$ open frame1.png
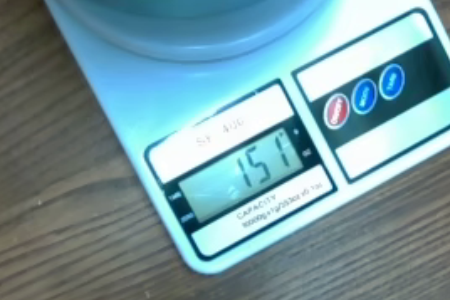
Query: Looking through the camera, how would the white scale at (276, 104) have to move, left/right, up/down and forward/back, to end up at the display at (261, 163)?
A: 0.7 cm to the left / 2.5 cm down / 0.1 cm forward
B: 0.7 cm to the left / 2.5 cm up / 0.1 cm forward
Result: A
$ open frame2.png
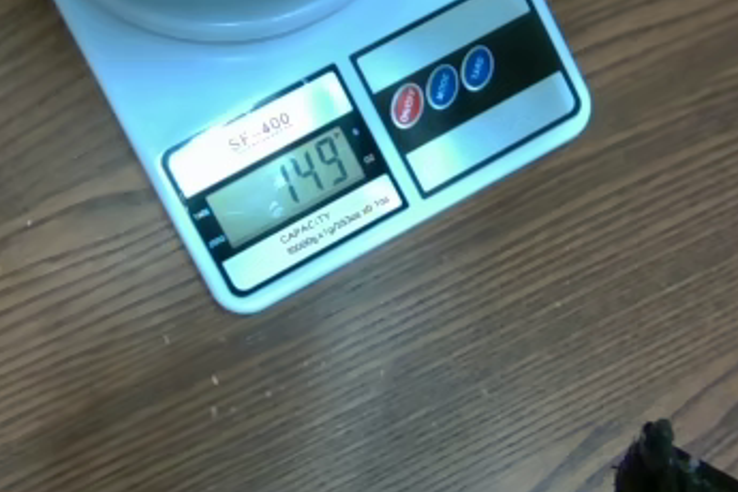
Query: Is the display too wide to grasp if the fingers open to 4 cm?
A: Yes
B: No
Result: B
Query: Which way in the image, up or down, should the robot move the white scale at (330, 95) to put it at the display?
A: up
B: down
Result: B
